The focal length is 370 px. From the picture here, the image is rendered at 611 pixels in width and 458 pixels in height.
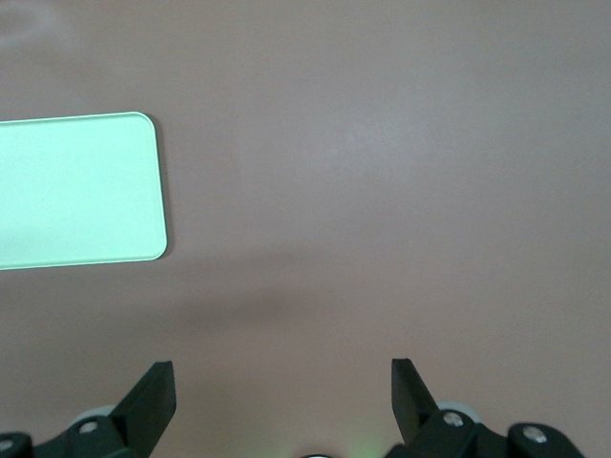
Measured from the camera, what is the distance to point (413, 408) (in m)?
0.115

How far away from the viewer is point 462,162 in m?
0.655

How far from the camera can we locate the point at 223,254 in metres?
0.681

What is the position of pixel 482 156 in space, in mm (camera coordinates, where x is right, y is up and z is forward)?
(311, 131, 654)

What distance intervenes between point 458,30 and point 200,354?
749 mm

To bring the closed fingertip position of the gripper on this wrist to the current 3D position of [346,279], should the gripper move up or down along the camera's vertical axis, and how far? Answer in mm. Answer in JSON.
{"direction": "down", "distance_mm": 30}

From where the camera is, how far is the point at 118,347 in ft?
2.310

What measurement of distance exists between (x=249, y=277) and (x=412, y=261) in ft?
0.990

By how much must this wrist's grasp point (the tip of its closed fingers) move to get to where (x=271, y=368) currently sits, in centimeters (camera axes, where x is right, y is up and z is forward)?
(-5.8, -20.5, 54.1)

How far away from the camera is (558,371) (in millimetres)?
697

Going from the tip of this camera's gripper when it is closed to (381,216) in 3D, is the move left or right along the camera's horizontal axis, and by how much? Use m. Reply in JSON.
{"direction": "right", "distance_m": 0.144}

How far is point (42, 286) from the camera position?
2.272 ft

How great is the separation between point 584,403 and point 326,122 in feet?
2.372

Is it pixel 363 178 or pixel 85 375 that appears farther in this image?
pixel 85 375

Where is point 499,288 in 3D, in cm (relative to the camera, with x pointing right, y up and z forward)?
(35.5, -10.8, 68.0)

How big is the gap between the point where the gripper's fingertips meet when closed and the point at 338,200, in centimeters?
52.0

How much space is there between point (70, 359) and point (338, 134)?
66.6 cm

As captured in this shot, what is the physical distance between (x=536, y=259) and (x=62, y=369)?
0.922m

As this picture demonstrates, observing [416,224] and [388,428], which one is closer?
[416,224]

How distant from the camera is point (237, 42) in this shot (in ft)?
2.092

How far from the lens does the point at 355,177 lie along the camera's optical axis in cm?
66.1

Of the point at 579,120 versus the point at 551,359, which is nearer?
the point at 579,120

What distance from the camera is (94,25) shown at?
2.093 ft

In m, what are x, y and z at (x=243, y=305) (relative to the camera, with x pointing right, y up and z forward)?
(-0.119, -0.141, 0.691)

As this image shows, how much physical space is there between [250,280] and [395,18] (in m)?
0.526
